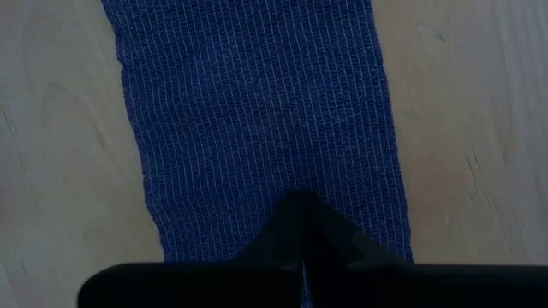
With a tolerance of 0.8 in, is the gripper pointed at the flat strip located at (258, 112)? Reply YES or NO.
NO
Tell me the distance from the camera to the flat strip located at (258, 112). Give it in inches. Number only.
4.1
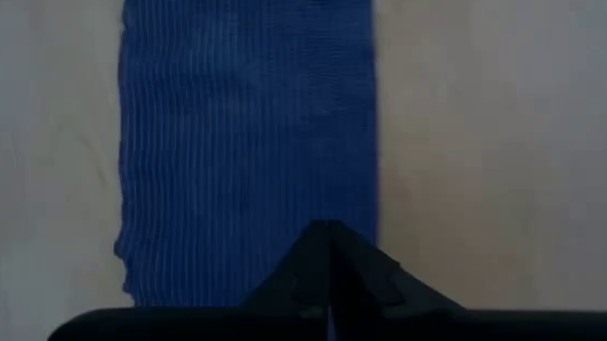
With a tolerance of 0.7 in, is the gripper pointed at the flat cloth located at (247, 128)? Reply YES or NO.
NO
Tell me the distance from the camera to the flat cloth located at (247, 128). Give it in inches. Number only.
5.4
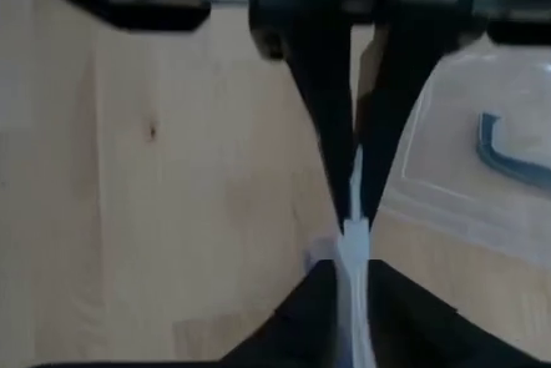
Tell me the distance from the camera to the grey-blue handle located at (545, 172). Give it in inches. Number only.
11.9
